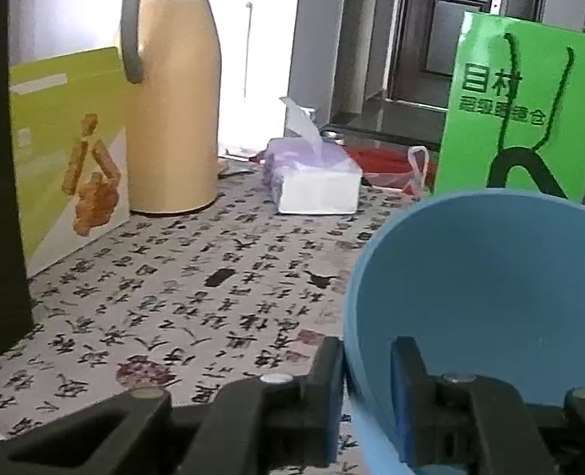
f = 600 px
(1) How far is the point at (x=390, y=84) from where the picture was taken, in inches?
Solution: around 202.9in
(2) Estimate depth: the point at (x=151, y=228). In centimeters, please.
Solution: around 70.9cm
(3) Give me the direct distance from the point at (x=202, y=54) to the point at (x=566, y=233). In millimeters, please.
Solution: around 557mm
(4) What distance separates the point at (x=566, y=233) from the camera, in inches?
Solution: around 9.1in
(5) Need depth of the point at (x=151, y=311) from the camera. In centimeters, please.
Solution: around 54.9cm
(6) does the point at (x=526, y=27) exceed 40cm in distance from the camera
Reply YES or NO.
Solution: YES
